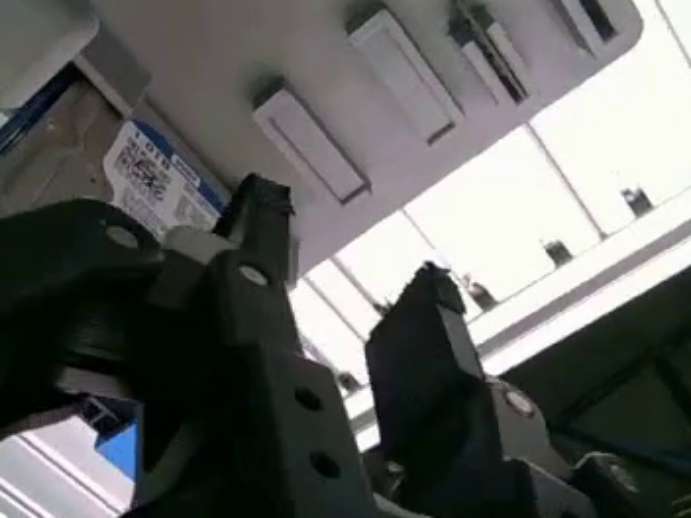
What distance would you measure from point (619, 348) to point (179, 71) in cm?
121.0

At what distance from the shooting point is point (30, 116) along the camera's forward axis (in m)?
0.23

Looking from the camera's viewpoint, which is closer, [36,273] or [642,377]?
[36,273]

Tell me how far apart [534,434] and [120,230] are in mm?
68

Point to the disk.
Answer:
(89,155)

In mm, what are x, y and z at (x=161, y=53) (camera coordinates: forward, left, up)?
(302, 71, 79)

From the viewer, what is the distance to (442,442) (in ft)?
0.40

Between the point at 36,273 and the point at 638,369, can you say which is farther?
the point at 638,369

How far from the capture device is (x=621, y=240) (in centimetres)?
36.1

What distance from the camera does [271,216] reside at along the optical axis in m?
0.14

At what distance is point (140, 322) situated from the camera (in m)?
0.10

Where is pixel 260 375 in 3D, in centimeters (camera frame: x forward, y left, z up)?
(8.6, 1.0, -1.3)

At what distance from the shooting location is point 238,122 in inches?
12.46

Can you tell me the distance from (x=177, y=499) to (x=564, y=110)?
0.945ft

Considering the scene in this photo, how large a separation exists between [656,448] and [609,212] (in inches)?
43.49

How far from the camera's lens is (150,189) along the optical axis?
0.27m

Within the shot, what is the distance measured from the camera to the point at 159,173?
27.9 cm

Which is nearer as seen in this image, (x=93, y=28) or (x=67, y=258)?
(x=67, y=258)
